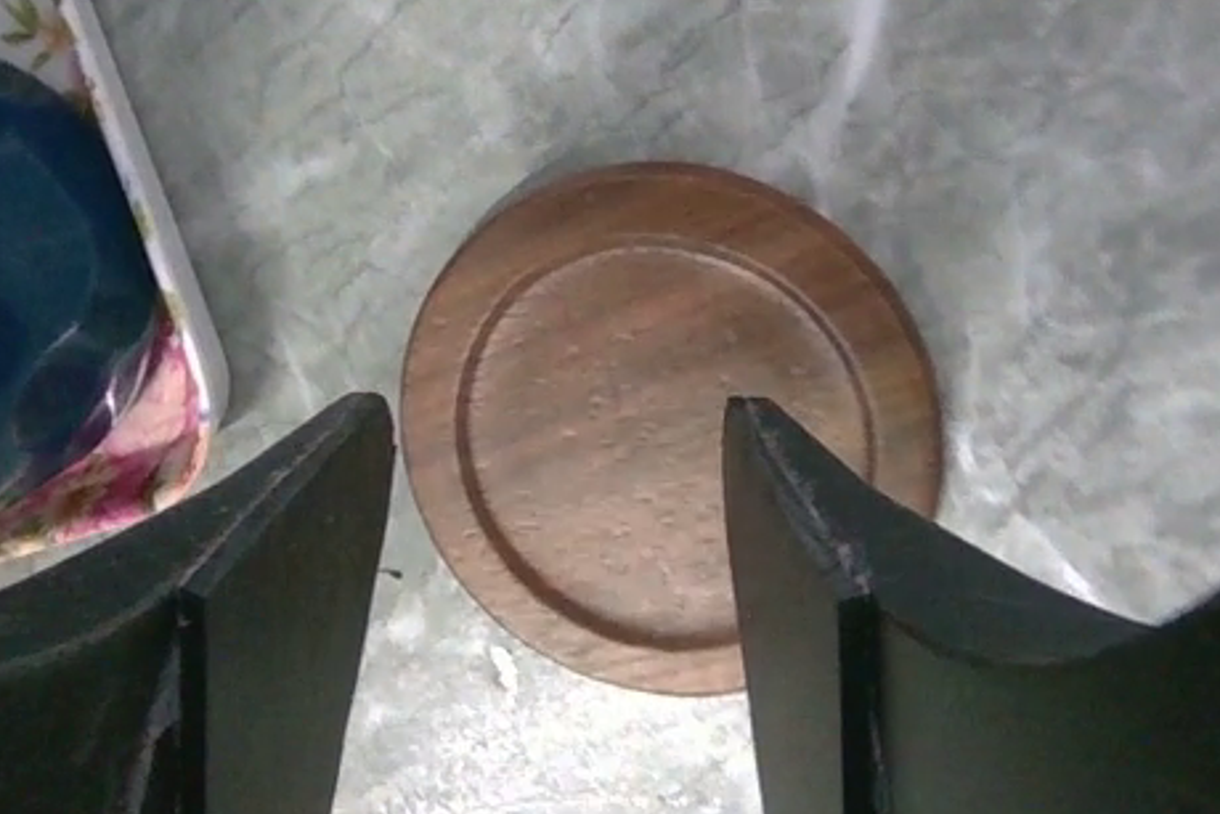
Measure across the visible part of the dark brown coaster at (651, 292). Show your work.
True span ≈ 8.9 cm
Edge pixels: (466, 588), (847, 238)
Apparent span = √((847 - 466)² + (588 - 238)²) = 517 px
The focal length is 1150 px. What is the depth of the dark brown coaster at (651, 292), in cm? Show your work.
Distance from the camera = focal length · true span / apparent span = 1150 · 8.9 / 517 = 19.8 cm
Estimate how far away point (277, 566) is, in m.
0.10
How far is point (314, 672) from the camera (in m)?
0.11
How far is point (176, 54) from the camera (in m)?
0.20
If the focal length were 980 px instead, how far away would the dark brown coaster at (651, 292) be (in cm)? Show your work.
Distance from the camera = focal length · true span / apparent span = 980 · 8.9 / 517 = 16.9 cm
